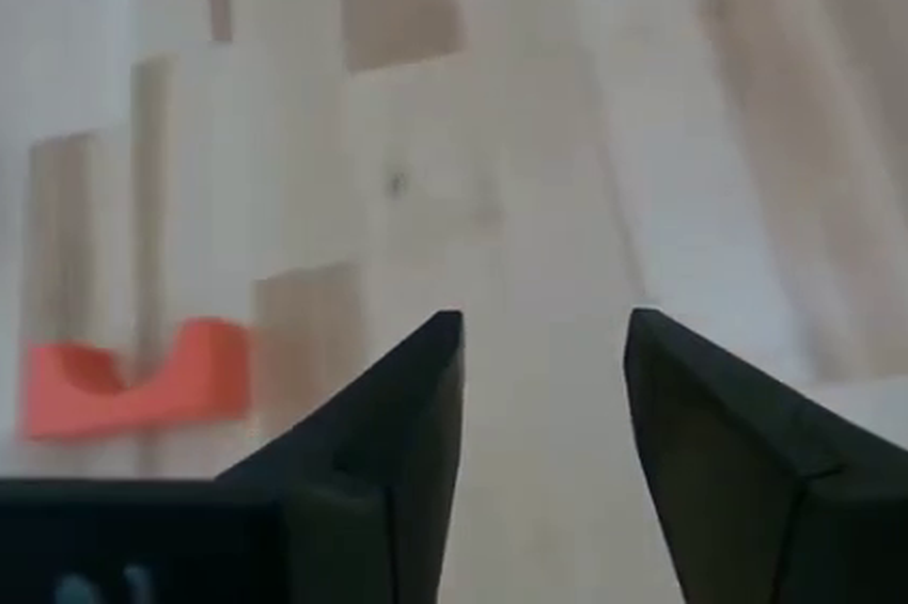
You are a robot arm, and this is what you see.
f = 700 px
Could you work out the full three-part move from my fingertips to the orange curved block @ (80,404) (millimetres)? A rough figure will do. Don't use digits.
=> Left one hundred twenty-nine millimetres; down sixty-six millimetres; forward seventy-six millimetres.
